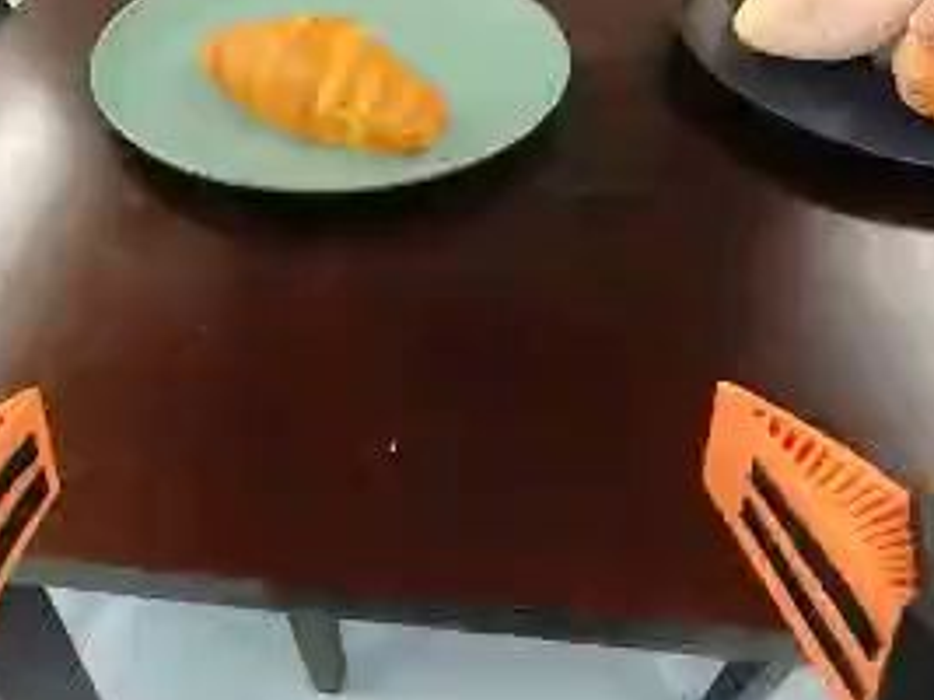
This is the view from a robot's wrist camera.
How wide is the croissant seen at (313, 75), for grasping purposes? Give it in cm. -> Just about 6.0cm.
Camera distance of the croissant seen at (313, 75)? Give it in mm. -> Its depth is about 400mm.
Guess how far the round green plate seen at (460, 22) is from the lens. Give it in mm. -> The round green plate seen at (460, 22) sits about 495mm away.
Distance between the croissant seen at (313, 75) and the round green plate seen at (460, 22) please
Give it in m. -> The distance is about 0.134m.
